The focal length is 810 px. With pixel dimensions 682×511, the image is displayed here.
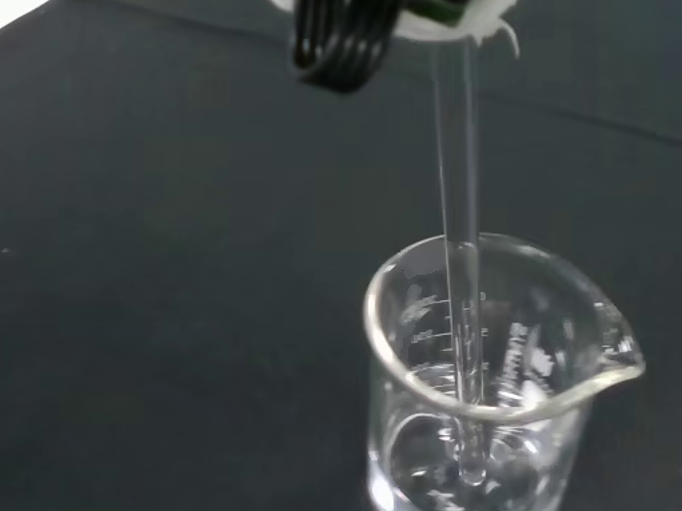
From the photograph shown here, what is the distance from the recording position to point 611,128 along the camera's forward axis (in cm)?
45.4

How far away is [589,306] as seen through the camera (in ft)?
0.772

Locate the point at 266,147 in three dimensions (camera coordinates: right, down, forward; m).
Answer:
(-0.041, -0.059, 0.443)

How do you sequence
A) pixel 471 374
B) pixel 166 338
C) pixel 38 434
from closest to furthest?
pixel 471 374 → pixel 38 434 → pixel 166 338

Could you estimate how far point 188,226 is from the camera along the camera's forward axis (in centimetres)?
39.6

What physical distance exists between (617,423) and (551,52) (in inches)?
10.89

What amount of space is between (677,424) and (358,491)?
124 millimetres

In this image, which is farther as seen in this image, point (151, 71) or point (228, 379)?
point (151, 71)

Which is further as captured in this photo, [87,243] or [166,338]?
[87,243]

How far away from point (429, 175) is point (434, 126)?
0.044 metres

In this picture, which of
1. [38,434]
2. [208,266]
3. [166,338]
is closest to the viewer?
[38,434]

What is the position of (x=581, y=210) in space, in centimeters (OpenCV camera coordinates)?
(11.8, -2.2, 40.5)

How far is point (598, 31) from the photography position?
1.749 ft

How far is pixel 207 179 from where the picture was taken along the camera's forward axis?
42.3cm

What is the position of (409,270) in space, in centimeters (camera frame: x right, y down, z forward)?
(2.1, 0.4, 24.7)

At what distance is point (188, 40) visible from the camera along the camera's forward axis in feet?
1.728

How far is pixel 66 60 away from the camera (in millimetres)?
509

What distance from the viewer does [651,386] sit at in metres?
0.329

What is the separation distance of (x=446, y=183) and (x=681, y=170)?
12.3 cm

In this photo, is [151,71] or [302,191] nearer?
[302,191]

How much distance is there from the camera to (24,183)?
1.379ft

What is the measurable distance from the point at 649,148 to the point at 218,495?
0.959 ft

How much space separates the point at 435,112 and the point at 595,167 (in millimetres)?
93
